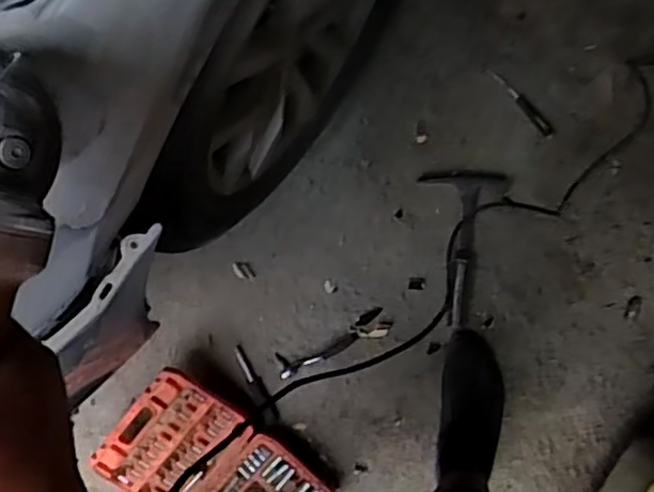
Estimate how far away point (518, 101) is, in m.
1.18
